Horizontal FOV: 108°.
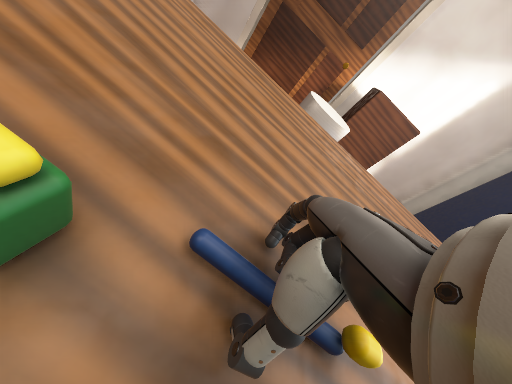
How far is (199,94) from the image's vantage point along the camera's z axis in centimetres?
25.1

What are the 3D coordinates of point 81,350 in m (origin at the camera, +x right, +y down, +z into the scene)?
(-0.071, 0.065, 0.077)

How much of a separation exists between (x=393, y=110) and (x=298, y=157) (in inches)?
73.37

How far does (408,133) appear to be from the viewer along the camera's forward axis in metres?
1.704

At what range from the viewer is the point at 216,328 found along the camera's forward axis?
109mm

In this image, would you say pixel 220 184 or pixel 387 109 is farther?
pixel 387 109

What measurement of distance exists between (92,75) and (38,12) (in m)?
0.079

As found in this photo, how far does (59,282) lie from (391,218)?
56.1 centimetres

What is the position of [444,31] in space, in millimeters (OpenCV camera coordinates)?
(1671, -1422, 1658)

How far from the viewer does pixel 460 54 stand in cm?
169.9

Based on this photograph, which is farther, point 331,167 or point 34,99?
point 331,167

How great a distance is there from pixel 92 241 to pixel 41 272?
2.0 cm

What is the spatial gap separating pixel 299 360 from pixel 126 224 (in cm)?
14.4

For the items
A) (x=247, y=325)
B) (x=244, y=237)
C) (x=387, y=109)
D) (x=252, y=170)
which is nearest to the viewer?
(x=247, y=325)

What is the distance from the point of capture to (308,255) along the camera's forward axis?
73mm

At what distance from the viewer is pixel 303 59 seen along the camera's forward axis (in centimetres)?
203.7

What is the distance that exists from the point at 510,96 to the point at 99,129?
306.7cm

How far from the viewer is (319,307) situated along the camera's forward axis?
6.9 cm

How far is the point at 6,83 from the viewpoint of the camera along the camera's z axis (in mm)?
117

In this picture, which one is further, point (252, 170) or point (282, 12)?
point (282, 12)

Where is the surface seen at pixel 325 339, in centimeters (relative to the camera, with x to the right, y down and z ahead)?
(4.9, 10.4, 13.2)

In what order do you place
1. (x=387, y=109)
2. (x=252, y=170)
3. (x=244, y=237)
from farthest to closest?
1. (x=387, y=109)
2. (x=252, y=170)
3. (x=244, y=237)

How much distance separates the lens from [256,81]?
1.454 ft
